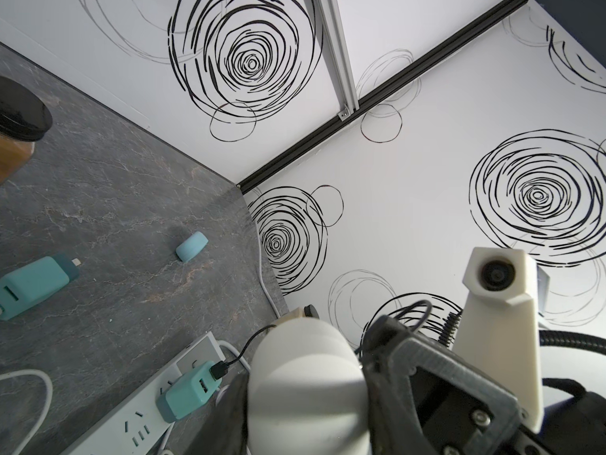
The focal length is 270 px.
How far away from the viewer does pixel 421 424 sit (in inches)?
5.01

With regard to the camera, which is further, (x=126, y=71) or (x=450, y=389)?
(x=126, y=71)

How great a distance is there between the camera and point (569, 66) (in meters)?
0.657

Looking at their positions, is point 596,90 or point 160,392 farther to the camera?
point 596,90

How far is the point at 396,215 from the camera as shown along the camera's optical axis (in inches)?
28.68

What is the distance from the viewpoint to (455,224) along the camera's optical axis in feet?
2.221

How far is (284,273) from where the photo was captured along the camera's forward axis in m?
0.804

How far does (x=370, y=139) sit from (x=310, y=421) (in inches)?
31.37

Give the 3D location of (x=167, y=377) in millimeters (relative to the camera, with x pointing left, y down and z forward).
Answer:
(143, 147, 281)

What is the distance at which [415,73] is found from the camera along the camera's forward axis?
2.481 ft

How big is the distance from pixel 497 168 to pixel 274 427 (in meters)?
0.799

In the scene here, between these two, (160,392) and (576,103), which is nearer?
(160,392)

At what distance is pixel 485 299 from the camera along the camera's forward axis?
0.186 meters

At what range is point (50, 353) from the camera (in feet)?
0.756

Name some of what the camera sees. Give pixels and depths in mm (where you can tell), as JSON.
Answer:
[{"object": "teal charger", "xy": [189, 393], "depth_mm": 248}, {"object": "black cable", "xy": [243, 350]}, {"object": "white power strip", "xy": [134, 423], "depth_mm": 232}]

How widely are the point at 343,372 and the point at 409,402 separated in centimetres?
5.0

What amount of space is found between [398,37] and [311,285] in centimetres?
64.6

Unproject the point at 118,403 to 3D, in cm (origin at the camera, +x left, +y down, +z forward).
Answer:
(17.8, 15.8, 25.7)
